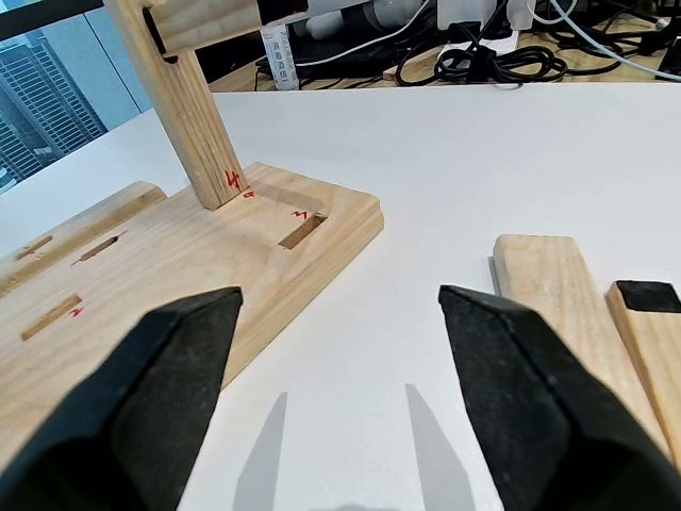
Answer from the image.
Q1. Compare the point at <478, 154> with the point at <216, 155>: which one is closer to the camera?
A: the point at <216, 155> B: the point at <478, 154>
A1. A

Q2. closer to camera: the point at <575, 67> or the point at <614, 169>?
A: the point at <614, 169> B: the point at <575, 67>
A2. A

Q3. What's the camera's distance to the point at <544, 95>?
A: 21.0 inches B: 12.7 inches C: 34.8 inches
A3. B

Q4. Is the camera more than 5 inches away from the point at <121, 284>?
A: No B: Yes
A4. B

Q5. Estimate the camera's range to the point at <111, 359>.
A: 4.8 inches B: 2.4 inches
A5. B

